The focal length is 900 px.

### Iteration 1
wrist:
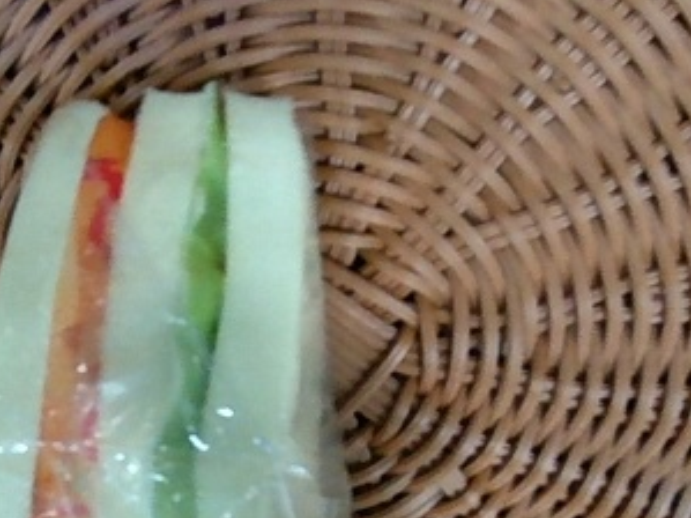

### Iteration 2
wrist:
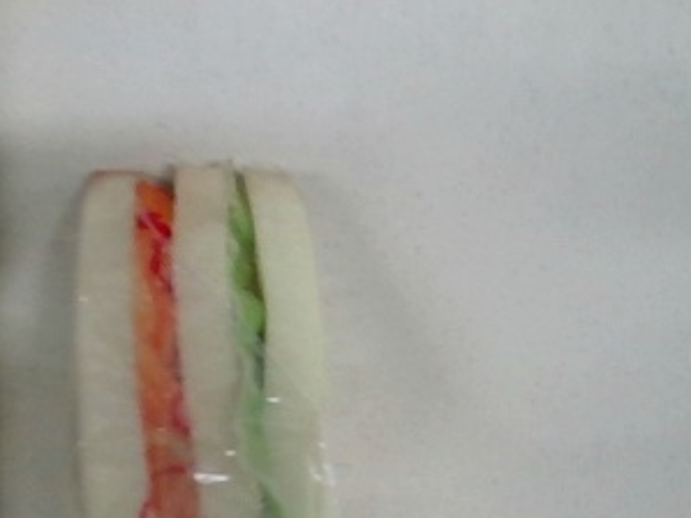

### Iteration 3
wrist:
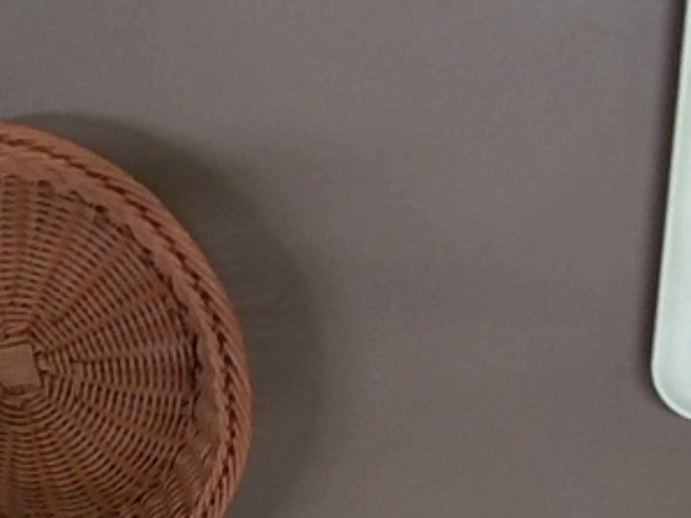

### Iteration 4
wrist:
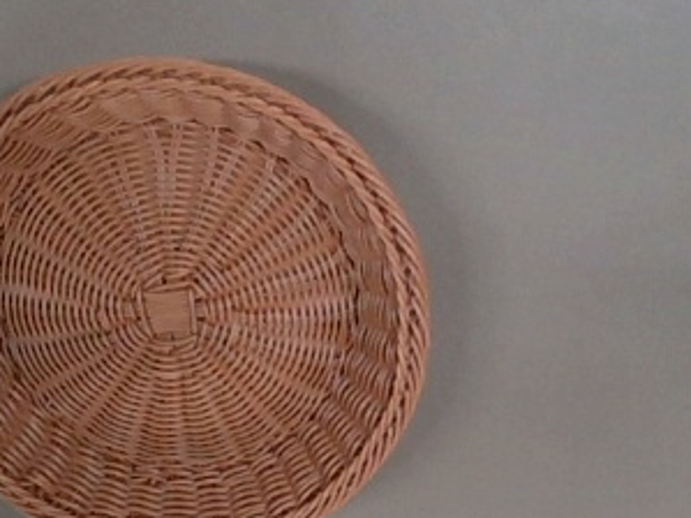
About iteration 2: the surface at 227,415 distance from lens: 15.4 centimetres
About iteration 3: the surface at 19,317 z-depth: 49.9 centimetres
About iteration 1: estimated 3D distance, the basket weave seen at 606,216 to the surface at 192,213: 7.3 centimetres
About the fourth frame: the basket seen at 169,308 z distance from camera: 52.0 centimetres
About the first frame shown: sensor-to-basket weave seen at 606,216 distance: 16.3 centimetres
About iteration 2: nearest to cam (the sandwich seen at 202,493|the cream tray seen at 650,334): the sandwich
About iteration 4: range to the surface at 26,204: 50.3 centimetres
